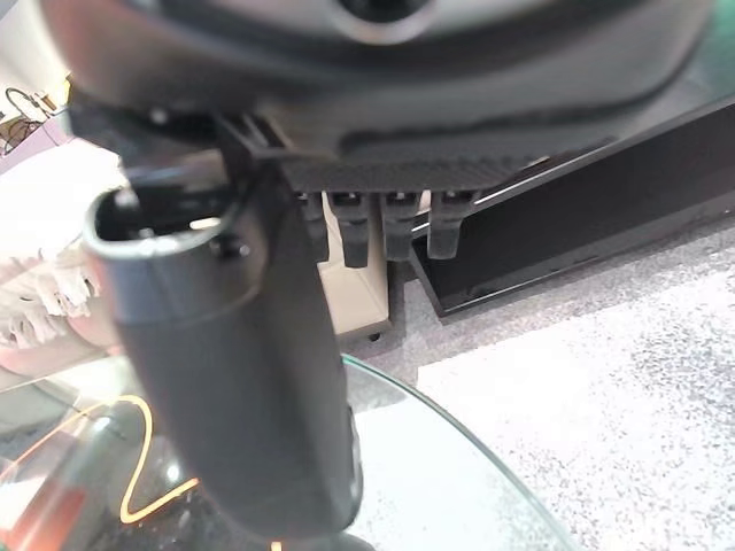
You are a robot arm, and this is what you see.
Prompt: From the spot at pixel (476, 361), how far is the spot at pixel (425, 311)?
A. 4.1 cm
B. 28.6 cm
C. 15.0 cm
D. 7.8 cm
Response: C

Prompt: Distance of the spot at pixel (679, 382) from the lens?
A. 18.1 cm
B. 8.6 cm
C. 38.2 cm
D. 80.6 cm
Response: C

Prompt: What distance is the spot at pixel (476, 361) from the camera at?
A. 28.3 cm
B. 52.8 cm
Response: B

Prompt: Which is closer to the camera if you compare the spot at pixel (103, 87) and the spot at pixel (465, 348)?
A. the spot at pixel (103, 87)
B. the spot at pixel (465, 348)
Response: A

